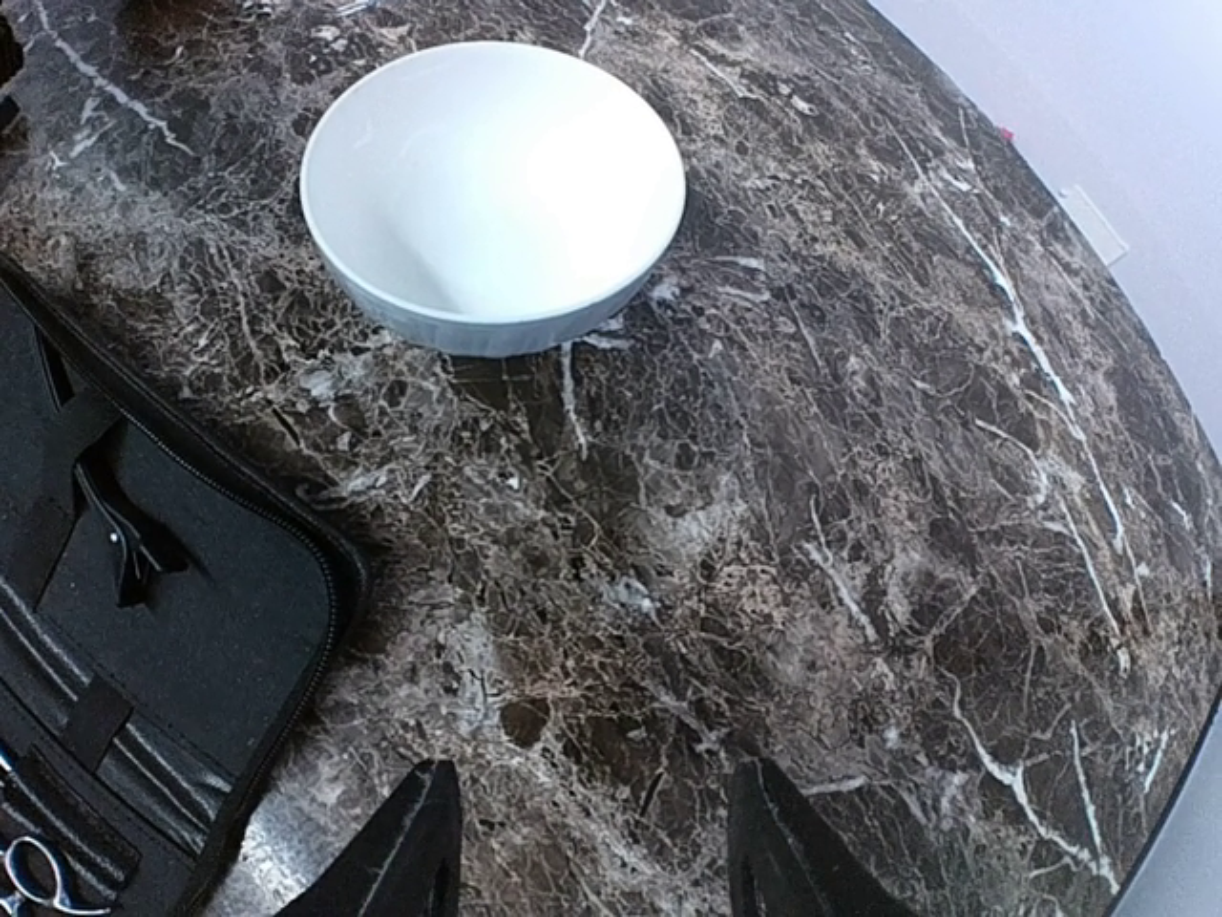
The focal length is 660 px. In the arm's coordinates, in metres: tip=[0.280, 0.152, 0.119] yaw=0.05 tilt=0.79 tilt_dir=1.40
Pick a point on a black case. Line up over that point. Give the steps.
Black case: at (180, 602)
Going straight down, the gripper lands at: (521, 730)
Error right in the picture ≈ -0.109 m
Error up in the picture ≈ 0.031 m
Picture right, in the arm's axes = (cos(yaw), sin(yaw)) = (cos(0.05), sin(0.05)) = (0.999, 0.050)
Picture up, in the arm's axes = (-sin(yaw), cos(yaw)) = (-0.050, 0.999)
Move = error right * picture right + error up * picture up = -0.109 * (0.999, 0.050) + 0.031 * (-0.050, 0.999) = (-0.110, 0.026) m
Goal = tip + move = (0.280, 0.152) + (-0.110, 0.026) = (0.170, 0.178) m
Length of the move = sqrt((-0.110)^2 + 0.026^2) = 0.113 m
Lined up already (within 0.02 m)? 0.113 >= 0.02, so no
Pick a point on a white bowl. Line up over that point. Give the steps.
White bowl: at (493, 190)
Going straight down, the gripper lands at: (521, 730)
Error right in the picture ≈ -0.020 m
Error up in the picture ≈ 0.188 m
Picture right, in the arm's axes = (cos(yaw), sin(yaw)) = (cos(0.05), sin(0.05)) = (0.999, 0.050)
Picture up, in the arm's axes = (-sin(yaw), cos(yaw)) = (-0.050, 0.999)
Move = error right * picture right + error up * picture up = -0.020 * (0.999, 0.050) + 0.188 * (-0.050, 0.999) = (-0.029, 0.187) m
Goal = tip + move = (0.280, 0.152) + (-0.029, 0.187) = (0.251, 0.339) m
Length of the move = sqrt((-0.029)^2 + 0.187^2) = 0.189 m
Lined up already (within 0.02 m)? 0.189 >= 0.02, so no
